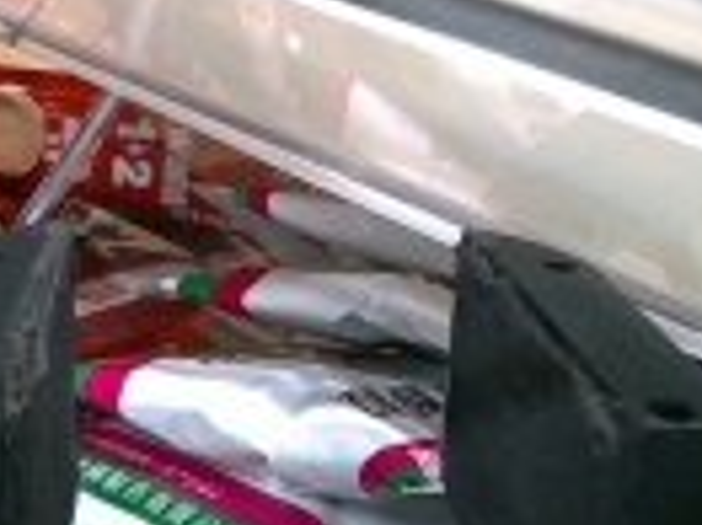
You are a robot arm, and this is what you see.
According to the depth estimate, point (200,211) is 200 mm from the camera.
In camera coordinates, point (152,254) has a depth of 204 mm.
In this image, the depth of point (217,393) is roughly 149 mm.
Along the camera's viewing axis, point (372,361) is 175 mm out.
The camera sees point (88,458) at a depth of 167 mm.
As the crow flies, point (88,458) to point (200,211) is 52 mm.
